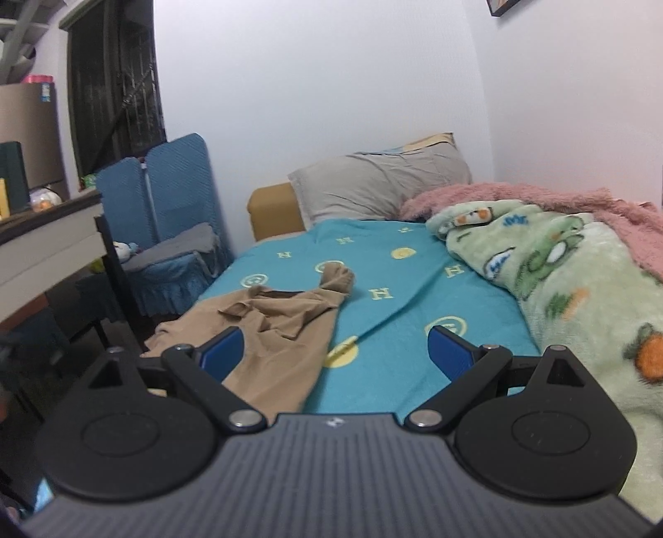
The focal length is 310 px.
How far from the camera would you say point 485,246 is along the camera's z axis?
1.951 feet

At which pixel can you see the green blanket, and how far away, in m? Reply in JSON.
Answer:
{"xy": [560, 282], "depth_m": 0.315}

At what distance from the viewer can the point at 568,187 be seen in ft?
2.273

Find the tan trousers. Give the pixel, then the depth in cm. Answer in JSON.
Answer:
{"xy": [274, 331], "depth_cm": 47.7}

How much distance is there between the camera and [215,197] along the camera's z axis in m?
1.379

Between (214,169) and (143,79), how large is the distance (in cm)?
75.6

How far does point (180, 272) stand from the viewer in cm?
105.7

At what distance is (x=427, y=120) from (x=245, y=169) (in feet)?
2.732

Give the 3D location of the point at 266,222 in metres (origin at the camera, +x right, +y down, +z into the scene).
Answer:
(-0.292, -0.149, 1.226)

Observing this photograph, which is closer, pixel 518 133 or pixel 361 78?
pixel 518 133

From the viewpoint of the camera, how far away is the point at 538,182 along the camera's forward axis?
2.849 ft

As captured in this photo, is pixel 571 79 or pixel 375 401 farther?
pixel 571 79

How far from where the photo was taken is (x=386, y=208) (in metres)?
1.076

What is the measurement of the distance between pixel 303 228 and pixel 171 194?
2.366 ft

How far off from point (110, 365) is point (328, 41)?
4.648 ft

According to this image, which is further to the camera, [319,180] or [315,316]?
[319,180]

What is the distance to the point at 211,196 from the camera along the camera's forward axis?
1.349 m

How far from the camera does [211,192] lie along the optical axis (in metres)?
1.347

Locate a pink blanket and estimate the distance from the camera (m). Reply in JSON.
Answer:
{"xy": [539, 199], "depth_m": 0.574}

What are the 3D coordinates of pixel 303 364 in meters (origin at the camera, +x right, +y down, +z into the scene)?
(-0.049, 0.147, 0.411)
